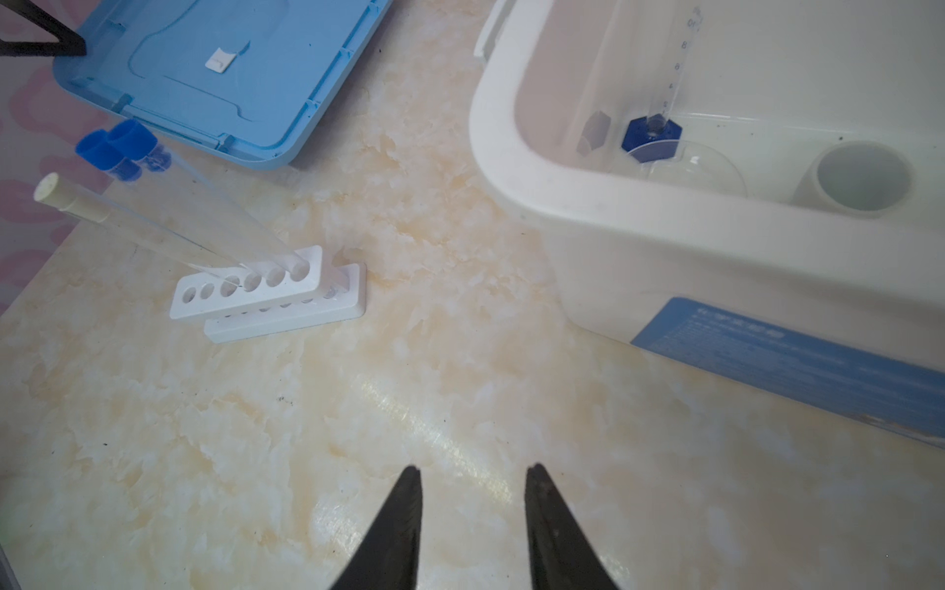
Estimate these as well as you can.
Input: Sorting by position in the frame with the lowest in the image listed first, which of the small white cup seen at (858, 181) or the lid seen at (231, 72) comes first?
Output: the small white cup
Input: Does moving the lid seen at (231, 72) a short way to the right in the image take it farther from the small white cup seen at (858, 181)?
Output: no
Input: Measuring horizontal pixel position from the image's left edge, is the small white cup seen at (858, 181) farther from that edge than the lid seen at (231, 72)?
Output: yes
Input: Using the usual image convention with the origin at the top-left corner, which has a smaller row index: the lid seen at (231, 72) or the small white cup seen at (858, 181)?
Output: the lid
